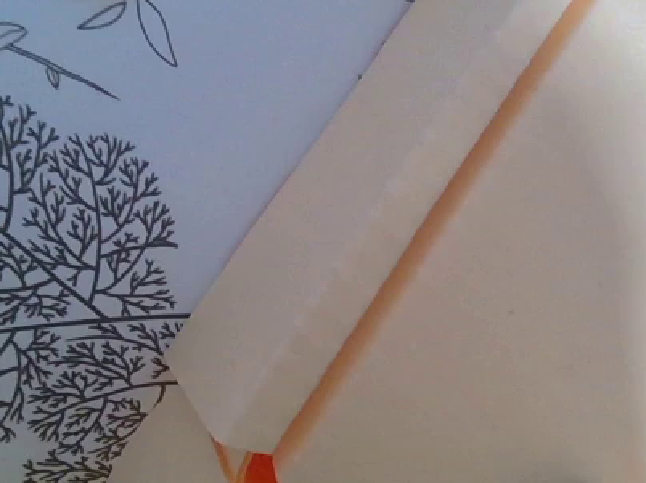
Q: What's the distance from my viewpoint to point [375, 373]? Use cm.
A: It's about 8.3 cm away.
Q: I want to know how far point [105, 142] is from the camera. Use cm.
A: 9.5 cm, roughly.
Q: Which of the two, point [323, 77] or point [12, 7], is further from the camera?
A: It would be point [323, 77].
Q: For this image, determine the depth of point [593, 273]. Use cm.
A: It's about 9.9 cm away.
